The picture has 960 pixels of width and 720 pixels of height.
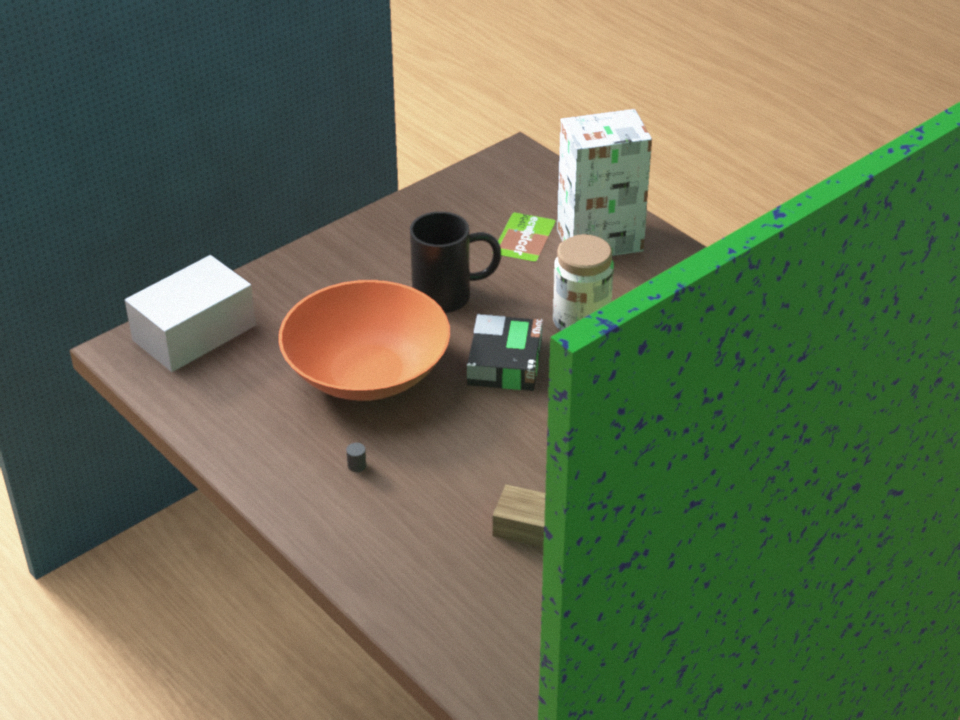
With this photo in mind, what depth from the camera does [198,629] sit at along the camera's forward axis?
7.458 feet

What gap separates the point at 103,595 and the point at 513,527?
38.15 inches

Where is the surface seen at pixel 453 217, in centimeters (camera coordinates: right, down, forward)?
(-3.0, -15.9, 181.5)

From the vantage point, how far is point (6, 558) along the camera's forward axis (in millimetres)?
2375

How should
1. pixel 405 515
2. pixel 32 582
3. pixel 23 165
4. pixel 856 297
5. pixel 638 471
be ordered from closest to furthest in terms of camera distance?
pixel 638 471 < pixel 856 297 < pixel 405 515 < pixel 23 165 < pixel 32 582

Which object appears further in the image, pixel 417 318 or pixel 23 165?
pixel 23 165

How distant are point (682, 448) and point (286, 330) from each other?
2.252ft

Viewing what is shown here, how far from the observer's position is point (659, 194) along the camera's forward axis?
10.048 ft

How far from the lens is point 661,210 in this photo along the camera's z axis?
3024 millimetres

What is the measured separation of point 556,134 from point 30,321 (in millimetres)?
1397

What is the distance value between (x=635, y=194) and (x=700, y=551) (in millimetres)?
691

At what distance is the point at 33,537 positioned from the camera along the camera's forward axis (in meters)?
2.295

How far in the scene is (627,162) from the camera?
1.826 meters

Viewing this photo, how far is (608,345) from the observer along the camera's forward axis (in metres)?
1.017

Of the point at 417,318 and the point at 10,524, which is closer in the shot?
the point at 417,318

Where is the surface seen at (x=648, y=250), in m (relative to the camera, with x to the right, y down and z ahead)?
(0.198, -0.129, 1.917)

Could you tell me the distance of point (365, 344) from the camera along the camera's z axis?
1.783m
